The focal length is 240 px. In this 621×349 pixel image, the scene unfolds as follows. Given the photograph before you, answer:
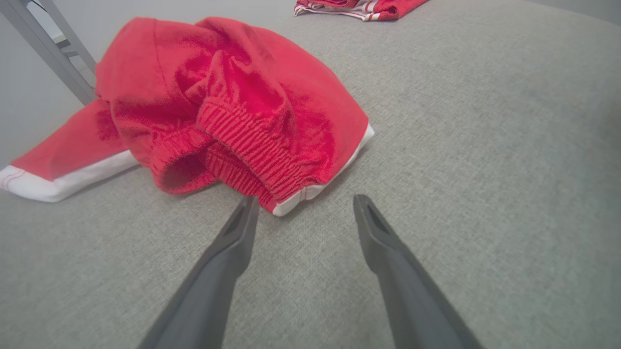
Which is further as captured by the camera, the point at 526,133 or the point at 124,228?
the point at 526,133

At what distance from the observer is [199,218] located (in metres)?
0.127

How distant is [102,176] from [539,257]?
0.824ft

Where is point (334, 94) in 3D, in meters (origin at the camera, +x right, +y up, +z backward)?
(0.014, 0.051, -0.135)

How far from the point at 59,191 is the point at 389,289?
20.4cm

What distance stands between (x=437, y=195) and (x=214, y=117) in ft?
0.391

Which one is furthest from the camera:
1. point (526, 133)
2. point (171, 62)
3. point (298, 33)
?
point (298, 33)

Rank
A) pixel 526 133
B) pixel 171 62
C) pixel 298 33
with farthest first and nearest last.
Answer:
1. pixel 298 33
2. pixel 526 133
3. pixel 171 62

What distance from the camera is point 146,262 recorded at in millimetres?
114

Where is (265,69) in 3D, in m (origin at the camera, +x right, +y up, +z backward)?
(-0.021, 0.056, -0.115)

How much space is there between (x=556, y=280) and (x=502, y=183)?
0.179 feet

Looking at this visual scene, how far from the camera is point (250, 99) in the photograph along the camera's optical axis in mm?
113

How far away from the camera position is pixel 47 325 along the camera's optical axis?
0.098 meters

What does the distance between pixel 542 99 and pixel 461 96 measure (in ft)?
0.216

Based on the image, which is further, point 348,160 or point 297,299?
point 348,160

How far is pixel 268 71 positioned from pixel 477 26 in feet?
0.958

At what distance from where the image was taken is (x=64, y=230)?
12.9 centimetres

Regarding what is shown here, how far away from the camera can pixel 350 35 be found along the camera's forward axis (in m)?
0.268

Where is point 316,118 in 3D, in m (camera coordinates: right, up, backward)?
(0.004, 0.034, -0.120)

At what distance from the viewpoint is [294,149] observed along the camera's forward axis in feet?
0.382

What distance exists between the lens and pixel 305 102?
0.393ft

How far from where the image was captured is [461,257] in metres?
0.109
